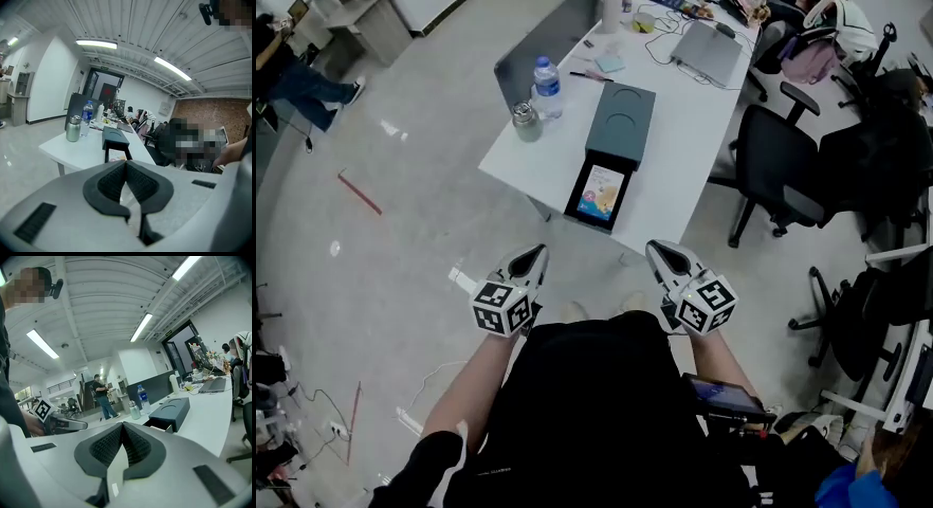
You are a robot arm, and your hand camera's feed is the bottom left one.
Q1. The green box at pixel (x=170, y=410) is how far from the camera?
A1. The camera is 0.33 m from the green box at pixel (x=170, y=410).

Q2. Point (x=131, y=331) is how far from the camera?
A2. The camera is 2.53 m from point (x=131, y=331).

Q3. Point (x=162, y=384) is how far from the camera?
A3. The camera is 0.73 m from point (x=162, y=384).

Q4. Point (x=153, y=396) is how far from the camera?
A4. The camera is 0.67 m from point (x=153, y=396).

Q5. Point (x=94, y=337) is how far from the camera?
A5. The camera is 2.20 m from point (x=94, y=337).

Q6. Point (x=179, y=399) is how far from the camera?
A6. The camera is 0.41 m from point (x=179, y=399).

